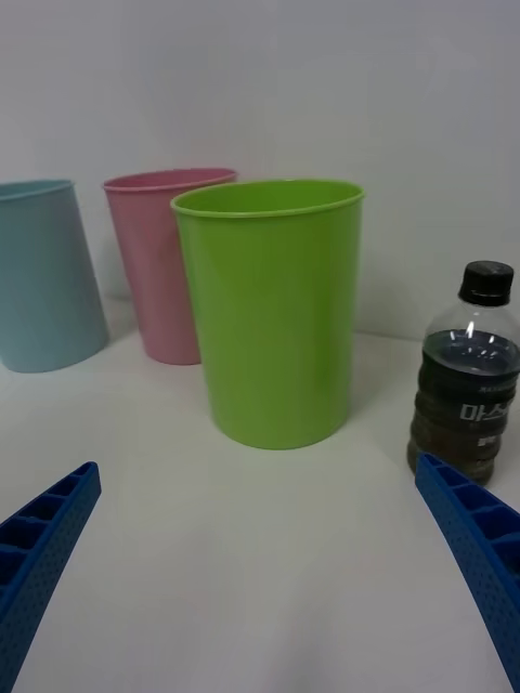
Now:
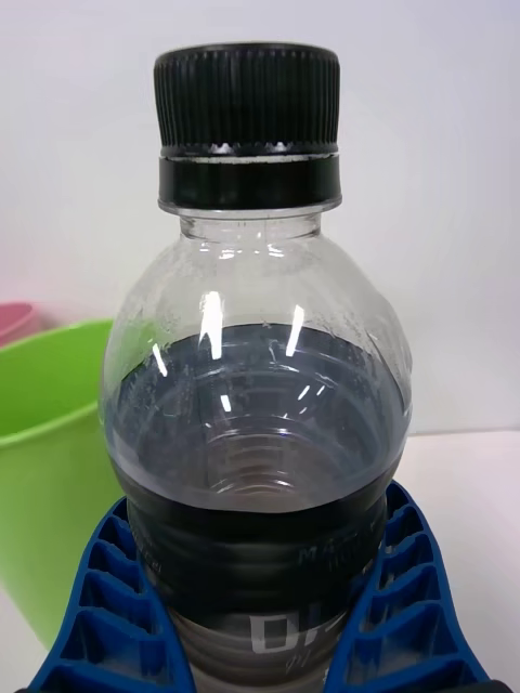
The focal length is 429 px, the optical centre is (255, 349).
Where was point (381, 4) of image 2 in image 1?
out of view
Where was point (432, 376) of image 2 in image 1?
out of view
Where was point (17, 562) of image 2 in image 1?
[231, 310]
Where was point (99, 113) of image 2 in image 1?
out of view
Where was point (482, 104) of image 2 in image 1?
out of view
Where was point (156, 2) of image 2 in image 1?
out of view
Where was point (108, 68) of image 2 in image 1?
out of view
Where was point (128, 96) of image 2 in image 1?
out of view
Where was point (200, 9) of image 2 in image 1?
out of view
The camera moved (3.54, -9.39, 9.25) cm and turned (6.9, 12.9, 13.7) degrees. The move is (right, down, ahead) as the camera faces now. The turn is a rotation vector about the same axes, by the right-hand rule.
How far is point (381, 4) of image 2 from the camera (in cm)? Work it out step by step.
Match in image 1: out of view, so can't triangulate
Depth: about 32.4 cm
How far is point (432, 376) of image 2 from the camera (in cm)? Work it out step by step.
Match in image 1: out of view, so can't triangulate
Depth: about 46.2 cm
